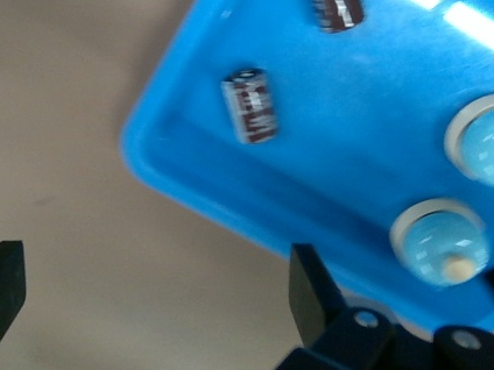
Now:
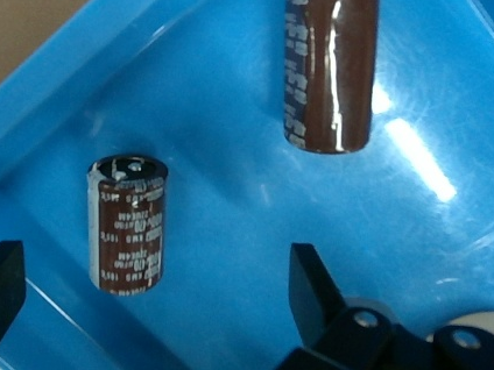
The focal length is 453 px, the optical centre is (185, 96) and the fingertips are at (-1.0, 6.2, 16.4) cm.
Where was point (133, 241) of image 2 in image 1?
[257, 110]
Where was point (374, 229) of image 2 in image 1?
[394, 69]
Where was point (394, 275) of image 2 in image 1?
[417, 92]
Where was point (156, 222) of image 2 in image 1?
[266, 98]
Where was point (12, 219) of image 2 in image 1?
[186, 128]
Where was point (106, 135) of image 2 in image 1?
[223, 65]
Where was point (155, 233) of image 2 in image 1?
[267, 103]
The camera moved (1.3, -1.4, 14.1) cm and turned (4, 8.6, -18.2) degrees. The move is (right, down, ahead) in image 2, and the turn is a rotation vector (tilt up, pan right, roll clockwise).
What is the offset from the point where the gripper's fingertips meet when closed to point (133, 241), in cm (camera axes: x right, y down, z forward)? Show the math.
In image 1: (257, 110)
Lens distortion: small
Without the rotation = (257, 110) rotated by (-4, -8.6, 18.2) degrees = (177, 152)
Shift in y = 152 - 241 = -89 px
Pixels from centre = 152 - 96 = 56 px
Depth = (focal length * move down - pixels from centre * move ahead) / shift = (453 * (-1.4) - 56 * 14.1) / (-89) = (-634.2 - 789.6) / (-89) = -1423.8 / (-89) = 16.0 cm
Right of the camera = (x - centre x) * depth / focal length = (133 - 185) * 16.0 / 453 = -1.8 cm
Down from the camera = (y - centre y) * depth / focal length = (241 - 96) * 16.0 / 453 = 5.1 cm
Offset = (right, down, depth) - fingertips = (-1.8, 5.1, 16.0) - (-1.0, 6.2, 16.4) = (-0.8, -1.1, -0.4) cm
Between the fingers? maybe
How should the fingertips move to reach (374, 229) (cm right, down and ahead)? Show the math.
In image 1: (394, 69)
Lens distortion: small
Without the rotation = (394, 69) rotated by (-4, -8.6, 18.2) degrees = (311, 154)
Shift in y = 154 - 229 = -75 px
Pixels from centre = 154 - 96 = 58 px
Depth = (focal length * move down - pixels from centre * move ahead) / shift = (453 * (-1.4) - 58 * 14.1) / (-75) = (-634.2 - 817.8) / (-75) = -1452 / (-75) = 19.4 cm
Right of the camera = (x - centre x) * depth / focal length = (374 - 185) * 19.4 / 453 = 8.1 cm
Down from the camera = (y - centre y) * depth / focal length = (229 - 96) * 19.4 / 453 = 5.7 cm
Offset = (right, down, depth) - fingertips = (8.1, 5.7, 19.4) - (-1.0, 6.2, 16.4) = (9.1, -0.5, 3.0) cm
Between the fingers? no
